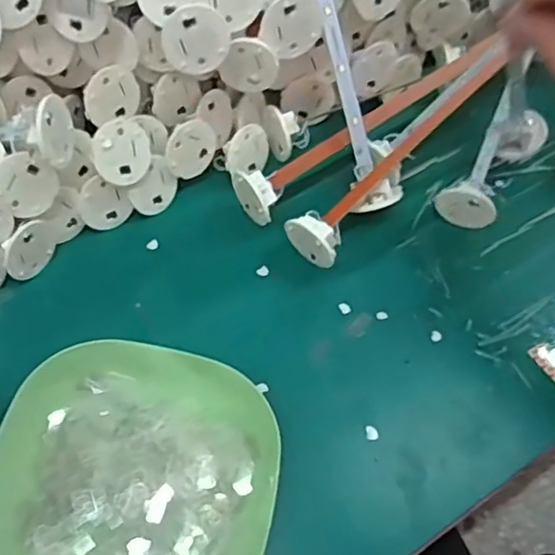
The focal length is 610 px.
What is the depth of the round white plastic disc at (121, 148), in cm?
38.3
